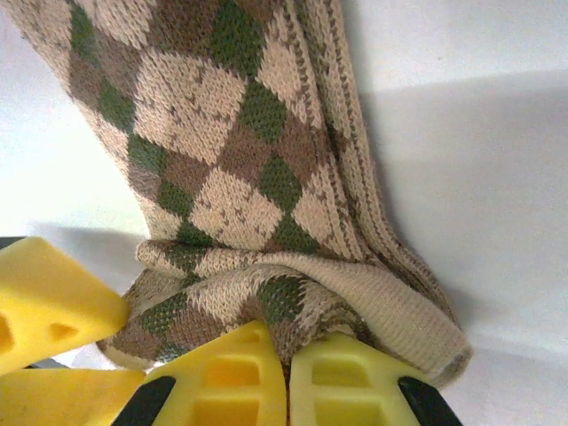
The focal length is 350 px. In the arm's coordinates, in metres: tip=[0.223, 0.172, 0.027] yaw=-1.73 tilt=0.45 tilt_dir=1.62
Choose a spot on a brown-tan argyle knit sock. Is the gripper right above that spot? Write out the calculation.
Brown-tan argyle knit sock: pixel (222, 104)
Where the gripper would land: (311, 294)
Offset right in the picture ≈ -0.021 m
Offset up in the picture ≈ 0.057 m
Picture right, in the arm's axes = (cos(yaw), sin(yaw)) = (cos(-1.73), sin(-1.73)) = (-0.159, -0.987)
Picture up, in the arm's axes = (-sin(yaw), cos(yaw)) = (0.987, -0.159)
Move = offset right × picture right + offset up × picture up = -0.021 × (-0.159, -0.987) + 0.057 × (0.987, -0.159) = (0.060, 0.012) m
Goal = tip + move = (0.223, 0.172) + (0.060, 0.012) = (0.283, 0.184) m
Distance to move = √(0.060² + 0.012²) = 0.061 m
Lined up (within 0.02 m)? 0.061 ≥ 0.02, so no
